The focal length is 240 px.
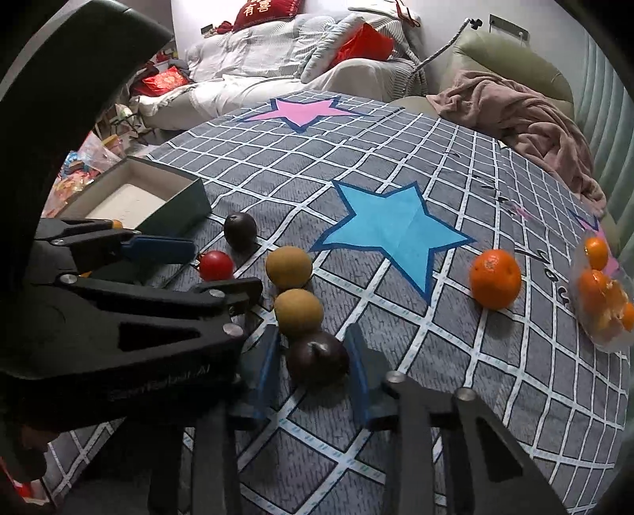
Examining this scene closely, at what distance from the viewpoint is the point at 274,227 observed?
182 mm

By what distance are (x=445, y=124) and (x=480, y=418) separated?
493 mm

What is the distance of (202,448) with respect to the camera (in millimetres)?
46

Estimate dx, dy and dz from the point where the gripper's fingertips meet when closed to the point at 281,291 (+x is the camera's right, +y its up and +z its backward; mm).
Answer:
(-19, 25, -14)

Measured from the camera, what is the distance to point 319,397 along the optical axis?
11.0cm

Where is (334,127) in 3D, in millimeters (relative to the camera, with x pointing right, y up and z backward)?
(35, 212, -315)

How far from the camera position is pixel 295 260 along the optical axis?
135 millimetres

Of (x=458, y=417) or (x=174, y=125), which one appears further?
(x=174, y=125)

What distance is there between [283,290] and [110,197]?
297mm

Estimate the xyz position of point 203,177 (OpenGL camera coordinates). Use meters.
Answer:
(-0.121, 0.105, -0.241)

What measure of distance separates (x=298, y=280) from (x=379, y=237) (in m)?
0.073

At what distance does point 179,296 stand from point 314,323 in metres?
0.066

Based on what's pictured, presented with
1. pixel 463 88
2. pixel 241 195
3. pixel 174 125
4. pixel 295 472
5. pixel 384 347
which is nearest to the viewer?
pixel 295 472

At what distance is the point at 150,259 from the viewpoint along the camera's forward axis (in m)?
0.133

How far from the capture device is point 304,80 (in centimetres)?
89.4

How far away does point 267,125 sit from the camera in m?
0.331

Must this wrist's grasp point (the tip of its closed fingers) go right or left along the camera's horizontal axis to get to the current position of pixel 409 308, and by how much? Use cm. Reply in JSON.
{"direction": "right", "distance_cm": 5.8}

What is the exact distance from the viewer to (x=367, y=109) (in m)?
0.382

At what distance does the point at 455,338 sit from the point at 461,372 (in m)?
0.021

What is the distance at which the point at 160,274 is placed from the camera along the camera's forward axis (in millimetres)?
159

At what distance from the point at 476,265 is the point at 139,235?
0.214 metres

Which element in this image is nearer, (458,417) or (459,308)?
(458,417)

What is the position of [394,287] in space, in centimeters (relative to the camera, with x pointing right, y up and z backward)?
(5.2, -1.0, -14.6)

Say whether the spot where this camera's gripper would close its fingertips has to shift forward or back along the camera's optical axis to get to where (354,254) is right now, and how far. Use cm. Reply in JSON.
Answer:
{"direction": "forward", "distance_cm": 3.2}

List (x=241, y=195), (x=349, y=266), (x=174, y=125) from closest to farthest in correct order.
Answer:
(x=349, y=266) → (x=241, y=195) → (x=174, y=125)

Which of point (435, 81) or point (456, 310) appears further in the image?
point (435, 81)

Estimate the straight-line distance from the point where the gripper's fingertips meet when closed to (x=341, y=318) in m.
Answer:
0.020
